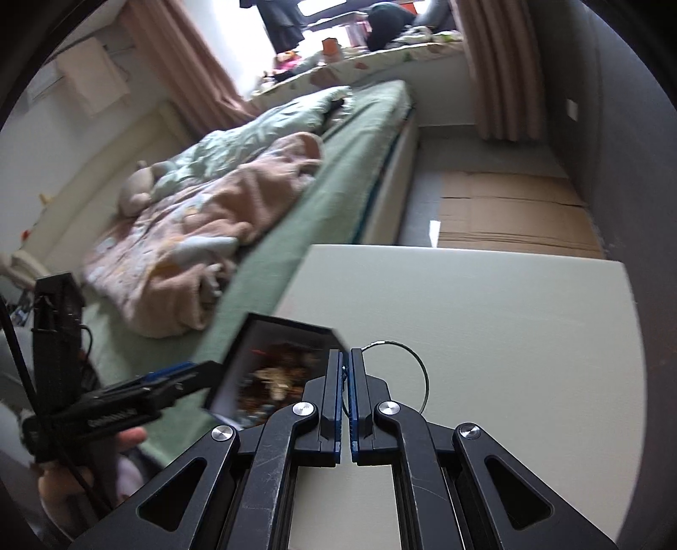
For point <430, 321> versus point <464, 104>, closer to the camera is point <430, 321>.
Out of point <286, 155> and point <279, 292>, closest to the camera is point <279, 292>.
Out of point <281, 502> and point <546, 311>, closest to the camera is point <281, 502>.
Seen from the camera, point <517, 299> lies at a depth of 9 inches.
